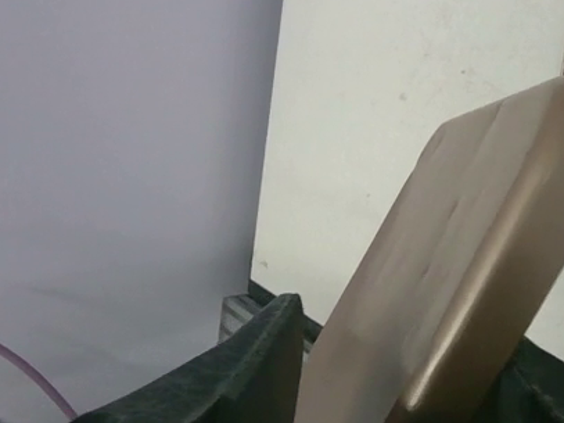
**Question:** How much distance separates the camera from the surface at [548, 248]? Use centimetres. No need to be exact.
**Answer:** 9 cm

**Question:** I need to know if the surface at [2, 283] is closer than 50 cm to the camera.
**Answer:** No

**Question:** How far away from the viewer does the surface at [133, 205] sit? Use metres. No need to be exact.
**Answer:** 0.72 m

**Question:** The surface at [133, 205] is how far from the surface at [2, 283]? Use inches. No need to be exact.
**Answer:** 6 in

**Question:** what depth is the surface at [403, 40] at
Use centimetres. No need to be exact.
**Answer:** 53 cm

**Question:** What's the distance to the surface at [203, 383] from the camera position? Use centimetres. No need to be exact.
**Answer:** 9 cm

